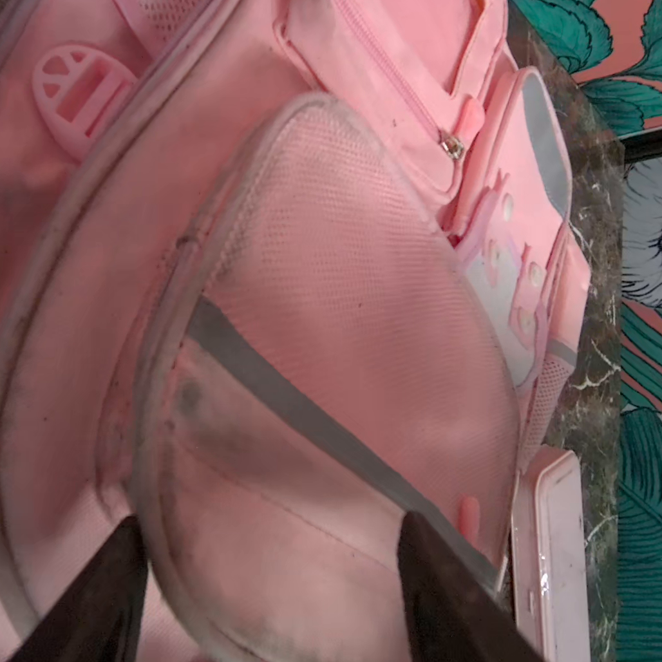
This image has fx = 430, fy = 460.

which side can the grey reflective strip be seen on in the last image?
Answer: left
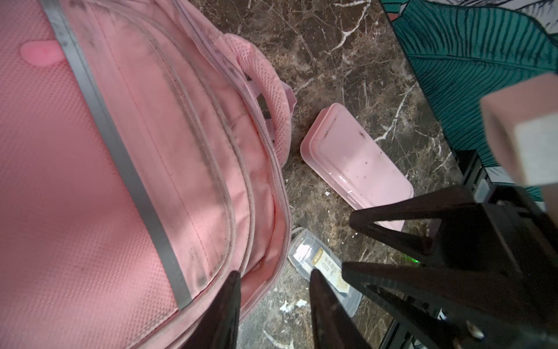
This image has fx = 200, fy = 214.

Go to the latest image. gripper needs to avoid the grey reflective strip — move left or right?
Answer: right
